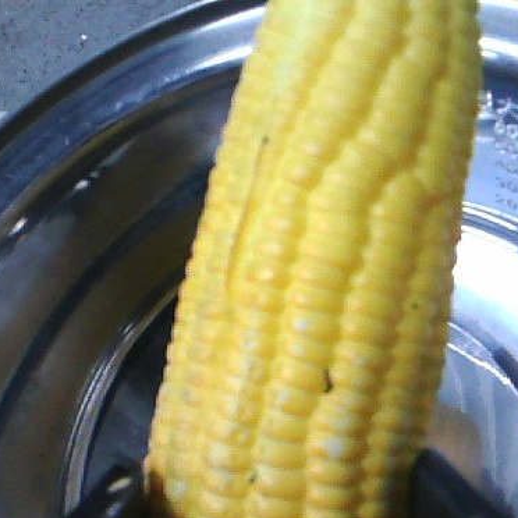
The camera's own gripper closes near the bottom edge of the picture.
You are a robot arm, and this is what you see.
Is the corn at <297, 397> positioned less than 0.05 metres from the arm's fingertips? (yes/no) Yes
